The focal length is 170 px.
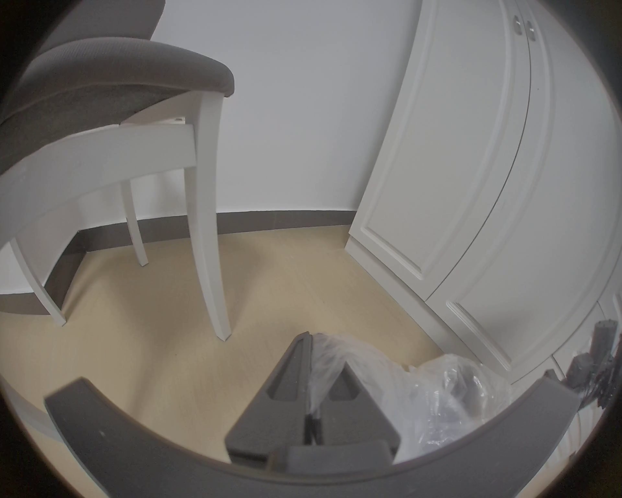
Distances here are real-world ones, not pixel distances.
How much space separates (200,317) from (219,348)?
0.303 ft

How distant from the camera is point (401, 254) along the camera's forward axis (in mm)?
513

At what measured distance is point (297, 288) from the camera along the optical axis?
19.90 inches

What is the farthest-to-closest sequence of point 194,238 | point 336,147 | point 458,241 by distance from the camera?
point 336,147 > point 458,241 > point 194,238

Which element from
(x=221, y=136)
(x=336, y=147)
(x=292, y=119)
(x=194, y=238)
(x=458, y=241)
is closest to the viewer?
(x=194, y=238)

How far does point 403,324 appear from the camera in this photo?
477 millimetres

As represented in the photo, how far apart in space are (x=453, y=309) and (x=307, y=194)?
2.272 ft

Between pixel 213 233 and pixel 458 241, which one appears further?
pixel 458 241

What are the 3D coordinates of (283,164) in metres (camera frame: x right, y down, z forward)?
(-0.103, -0.322, 0.586)

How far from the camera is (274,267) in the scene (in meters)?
0.552

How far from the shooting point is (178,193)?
0.450 meters

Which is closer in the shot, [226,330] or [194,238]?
[194,238]

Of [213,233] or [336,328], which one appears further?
[336,328]

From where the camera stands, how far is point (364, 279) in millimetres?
621

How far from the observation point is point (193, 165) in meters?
0.123

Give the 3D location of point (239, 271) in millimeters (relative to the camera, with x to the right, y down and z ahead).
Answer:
(-223, 68, 497)

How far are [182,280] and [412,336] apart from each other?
71.1 centimetres

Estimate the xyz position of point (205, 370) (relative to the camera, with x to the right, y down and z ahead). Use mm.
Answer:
(-209, 240, 253)

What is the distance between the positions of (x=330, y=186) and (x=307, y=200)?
0.427ft

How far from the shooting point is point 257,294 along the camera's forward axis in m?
0.447

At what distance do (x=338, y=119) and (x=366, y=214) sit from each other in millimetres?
402

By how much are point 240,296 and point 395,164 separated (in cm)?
62.3

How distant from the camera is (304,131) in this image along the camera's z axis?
53.9 cm
